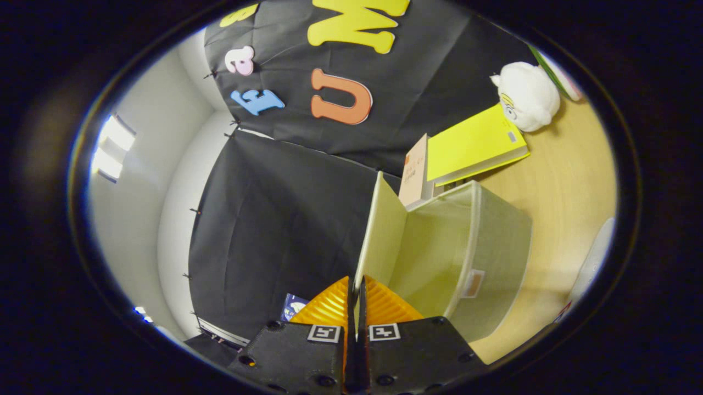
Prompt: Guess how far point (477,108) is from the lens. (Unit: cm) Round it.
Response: Roughly 41 cm.

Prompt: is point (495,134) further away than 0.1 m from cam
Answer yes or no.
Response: Yes

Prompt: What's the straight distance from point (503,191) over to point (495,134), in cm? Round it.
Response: About 15 cm apart.

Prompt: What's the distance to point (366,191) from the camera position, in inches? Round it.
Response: Around 39 in.

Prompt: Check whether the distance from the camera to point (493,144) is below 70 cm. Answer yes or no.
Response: Yes

